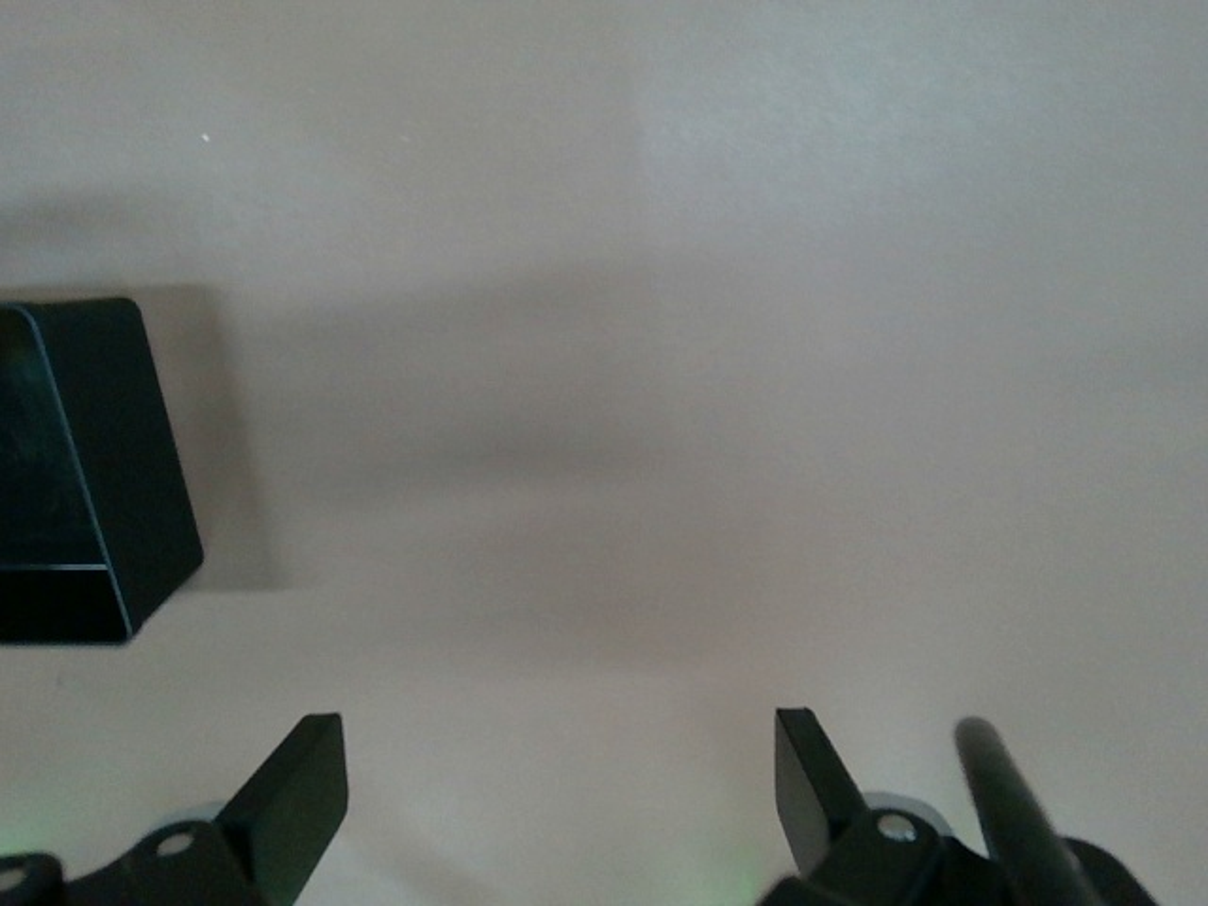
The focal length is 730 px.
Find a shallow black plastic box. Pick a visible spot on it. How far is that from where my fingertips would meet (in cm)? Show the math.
Where the fingertips would meet: pixel (560, 721), depth ≈ 16.4 cm
Shallow black plastic box: pixel (99, 529), depth ≈ 47.1 cm
Ahead = object depth − fingertip depth = 47.1 − 16.4 = 30.7 cm
Right of the fingertips ≈ -32.1 cm
Down from the fingertips ≈ -1.2 cm
Distance = √(ahead² + right² + down²) = √(30.7² + (-32.1)² + (-1.2)²) = 44.4 cm
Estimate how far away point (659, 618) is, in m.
0.585
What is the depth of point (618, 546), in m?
0.567
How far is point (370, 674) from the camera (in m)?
0.635
